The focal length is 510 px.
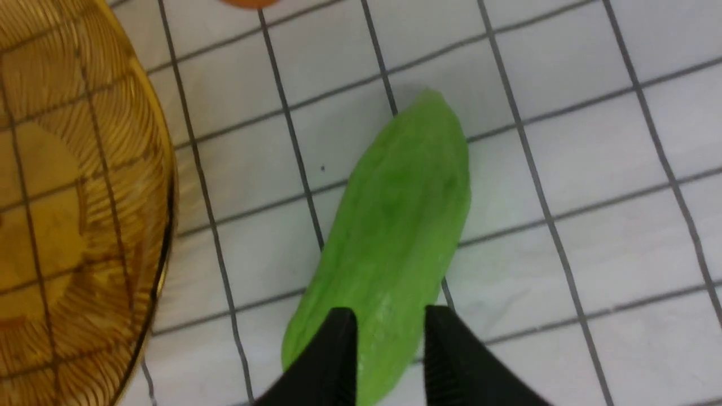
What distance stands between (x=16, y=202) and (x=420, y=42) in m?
0.208

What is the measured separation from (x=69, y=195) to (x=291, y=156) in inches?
4.35

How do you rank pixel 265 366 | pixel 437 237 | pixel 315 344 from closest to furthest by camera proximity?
pixel 315 344
pixel 437 237
pixel 265 366

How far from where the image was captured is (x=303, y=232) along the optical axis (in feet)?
0.736

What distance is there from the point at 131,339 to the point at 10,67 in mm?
150

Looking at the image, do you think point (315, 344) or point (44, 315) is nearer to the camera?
point (315, 344)

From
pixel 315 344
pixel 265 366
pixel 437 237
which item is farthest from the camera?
pixel 265 366

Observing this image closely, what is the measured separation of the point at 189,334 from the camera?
22.9 cm

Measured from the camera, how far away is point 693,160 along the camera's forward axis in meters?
0.198

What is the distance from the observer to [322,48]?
0.755ft

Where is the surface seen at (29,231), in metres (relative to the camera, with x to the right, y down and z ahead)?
(-0.165, 0.009, 0.247)

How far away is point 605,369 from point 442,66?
0.138 metres

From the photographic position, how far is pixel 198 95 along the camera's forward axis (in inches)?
9.40

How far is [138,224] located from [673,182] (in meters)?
0.226

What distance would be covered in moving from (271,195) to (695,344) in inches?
7.05

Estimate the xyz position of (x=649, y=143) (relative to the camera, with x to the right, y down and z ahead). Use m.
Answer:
(0.109, -0.027, 0.202)

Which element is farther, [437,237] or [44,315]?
[44,315]

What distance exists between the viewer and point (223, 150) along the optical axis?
234 mm

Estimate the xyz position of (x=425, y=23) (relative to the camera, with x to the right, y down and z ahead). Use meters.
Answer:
(0.023, -0.082, 0.223)

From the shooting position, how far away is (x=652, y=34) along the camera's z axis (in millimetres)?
205

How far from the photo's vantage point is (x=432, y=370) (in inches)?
3.93

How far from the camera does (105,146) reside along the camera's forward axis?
0.242 meters

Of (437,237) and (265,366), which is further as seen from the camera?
(265,366)
